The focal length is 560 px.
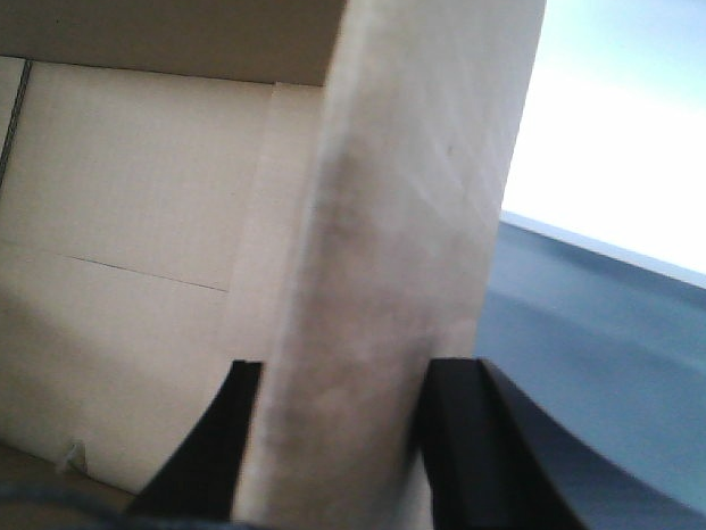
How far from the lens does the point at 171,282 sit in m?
0.37

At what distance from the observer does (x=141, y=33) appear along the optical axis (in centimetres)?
32.6

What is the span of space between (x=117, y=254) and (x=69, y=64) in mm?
150

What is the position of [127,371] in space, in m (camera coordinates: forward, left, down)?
(0.368, 0.145, 0.069)

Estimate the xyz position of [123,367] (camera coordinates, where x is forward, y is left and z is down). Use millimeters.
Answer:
(369, 149, 67)

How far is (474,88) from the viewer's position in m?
0.12

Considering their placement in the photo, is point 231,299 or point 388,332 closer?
point 388,332

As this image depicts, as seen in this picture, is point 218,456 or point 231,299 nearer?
point 218,456

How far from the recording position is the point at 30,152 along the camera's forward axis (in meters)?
0.41

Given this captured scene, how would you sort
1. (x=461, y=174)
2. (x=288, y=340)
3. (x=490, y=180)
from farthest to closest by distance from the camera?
(x=490, y=180), (x=461, y=174), (x=288, y=340)

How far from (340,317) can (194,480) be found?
0.03m

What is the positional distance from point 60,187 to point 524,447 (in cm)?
40.3

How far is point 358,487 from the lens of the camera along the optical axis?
0.09 meters

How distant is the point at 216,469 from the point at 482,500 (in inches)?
1.52

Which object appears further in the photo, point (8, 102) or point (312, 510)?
point (8, 102)

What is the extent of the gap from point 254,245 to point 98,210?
4.66 inches

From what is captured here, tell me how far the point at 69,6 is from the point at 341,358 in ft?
1.06

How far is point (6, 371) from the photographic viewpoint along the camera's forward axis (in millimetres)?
407

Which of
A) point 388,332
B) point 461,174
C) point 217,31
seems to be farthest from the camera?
point 217,31

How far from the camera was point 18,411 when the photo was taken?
0.40 m

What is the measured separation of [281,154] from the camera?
354 millimetres

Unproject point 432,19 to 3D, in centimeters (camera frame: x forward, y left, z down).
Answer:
(8.6, -1.2, -3.8)

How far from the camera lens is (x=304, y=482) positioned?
0.237 ft
